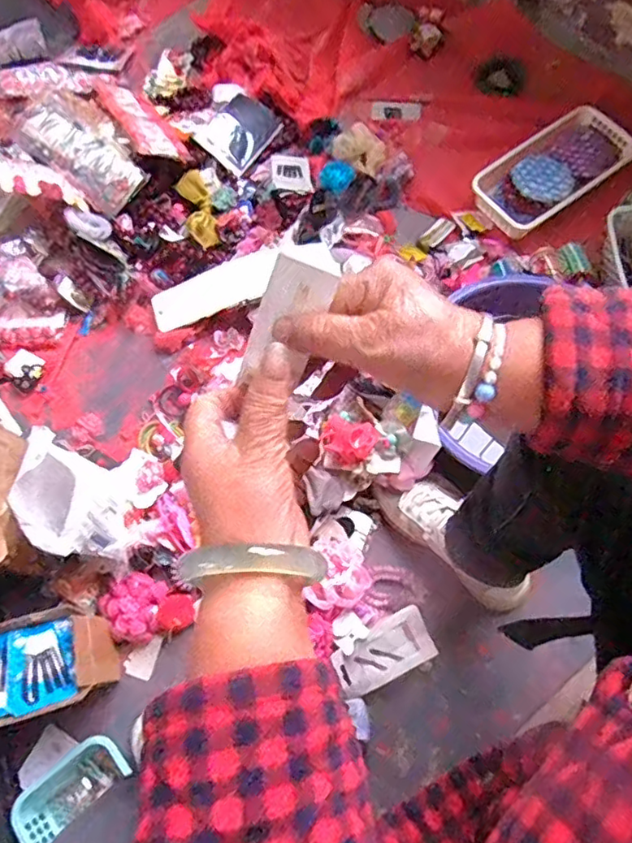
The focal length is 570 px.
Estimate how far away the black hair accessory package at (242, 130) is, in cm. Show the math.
Edges: (262, 104), (214, 158)
Physical size: about 12.8 cm
Size in pixels = sqrt((262 - 214)^2 + (158 - 104)^2) = 72 px
Distance from the camera = focal length * physical size / size in pixels = 570 * 12.8 / 72 = 101.3 cm
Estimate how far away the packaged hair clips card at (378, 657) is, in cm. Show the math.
Edges: (337, 676), (426, 629)
Physical size: about 12.5 cm
Size in pixels = sqrt((426 - 337)^2 + (676 - 629)^2) = 101 px
Distance from the camera = focal length * physical size / size in pixels = 570 * 12.5 / 101 = 70.5 cm
